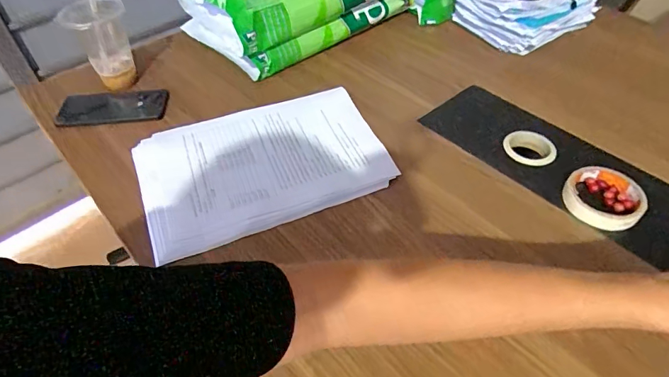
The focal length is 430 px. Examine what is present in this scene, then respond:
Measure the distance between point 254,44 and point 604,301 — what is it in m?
0.56

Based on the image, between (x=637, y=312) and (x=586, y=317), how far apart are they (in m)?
0.03

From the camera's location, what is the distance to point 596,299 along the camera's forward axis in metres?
0.30

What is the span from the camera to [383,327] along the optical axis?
12.14 inches

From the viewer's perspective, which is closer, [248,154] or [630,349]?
[630,349]

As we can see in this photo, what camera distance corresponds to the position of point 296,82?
0.72 metres

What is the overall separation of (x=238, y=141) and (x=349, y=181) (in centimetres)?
17.0

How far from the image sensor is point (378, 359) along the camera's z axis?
0.40 m

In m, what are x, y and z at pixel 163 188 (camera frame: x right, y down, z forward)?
(-0.215, 0.000, 0.544)

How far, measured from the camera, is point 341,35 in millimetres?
775

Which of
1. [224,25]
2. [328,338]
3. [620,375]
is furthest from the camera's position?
[224,25]

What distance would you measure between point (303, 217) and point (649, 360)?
0.37 meters

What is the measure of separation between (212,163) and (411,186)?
26.2 cm

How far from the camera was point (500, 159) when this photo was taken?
2.068 feet

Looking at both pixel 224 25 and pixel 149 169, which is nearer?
pixel 149 169

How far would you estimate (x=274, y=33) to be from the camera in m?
0.68

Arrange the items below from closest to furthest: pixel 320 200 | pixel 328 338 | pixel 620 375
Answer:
pixel 328 338 < pixel 620 375 < pixel 320 200

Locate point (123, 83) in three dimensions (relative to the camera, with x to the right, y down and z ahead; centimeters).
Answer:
(-33.5, -16.7, 68.8)

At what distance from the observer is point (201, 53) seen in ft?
2.48

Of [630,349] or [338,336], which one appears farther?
[630,349]

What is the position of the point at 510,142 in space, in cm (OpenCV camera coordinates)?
(25.4, -6.7, 62.4)

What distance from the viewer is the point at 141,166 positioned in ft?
1.89

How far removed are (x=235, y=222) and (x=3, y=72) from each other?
935 millimetres
